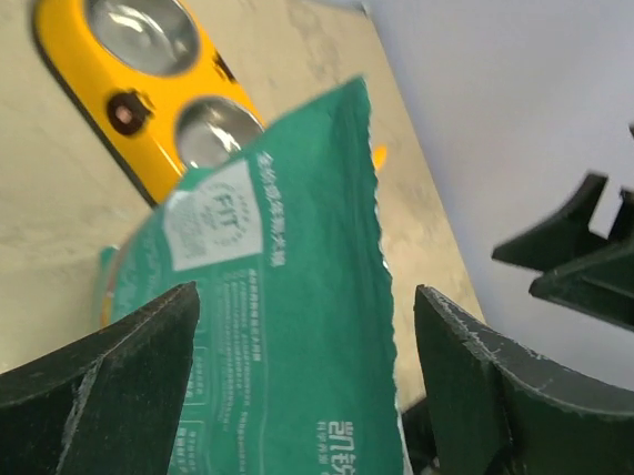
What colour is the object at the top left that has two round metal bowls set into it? It is yellow with a black edge.
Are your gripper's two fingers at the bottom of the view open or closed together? They are open, with a gap between them.
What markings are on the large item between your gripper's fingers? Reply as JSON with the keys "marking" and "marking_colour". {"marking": "printed characters", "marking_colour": "white"}
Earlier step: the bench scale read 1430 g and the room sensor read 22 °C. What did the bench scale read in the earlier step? It read 1430 g.
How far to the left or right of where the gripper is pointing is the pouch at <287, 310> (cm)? left by 1.4
